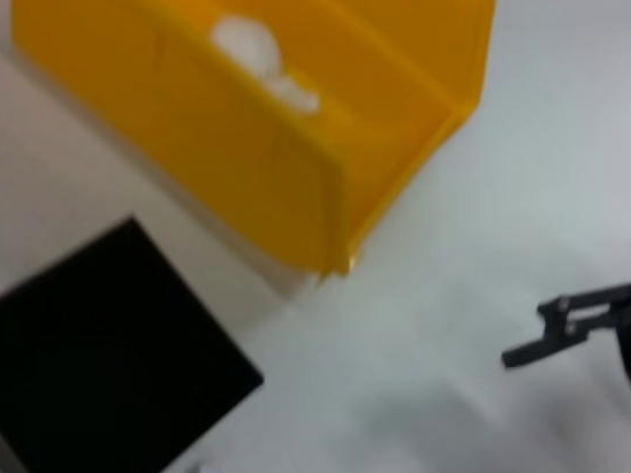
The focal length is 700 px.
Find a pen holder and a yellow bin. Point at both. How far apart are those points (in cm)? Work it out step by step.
Pen holder: pixel (100, 371), depth ~ 31.5 cm
Yellow bin: pixel (275, 174), depth ~ 30.1 cm
Difference in the image plane ~ 11.7 cm
Depth difference = 31.5 - 30.1 = 1.4 cm
Distance = sqrt(difference in the image plane**2 + depth difference**2) = sqrt(11.7**2 + 1.4**2) = 11.8 cm
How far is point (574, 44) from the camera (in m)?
0.52
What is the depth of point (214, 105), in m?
0.29
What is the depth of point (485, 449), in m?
0.36
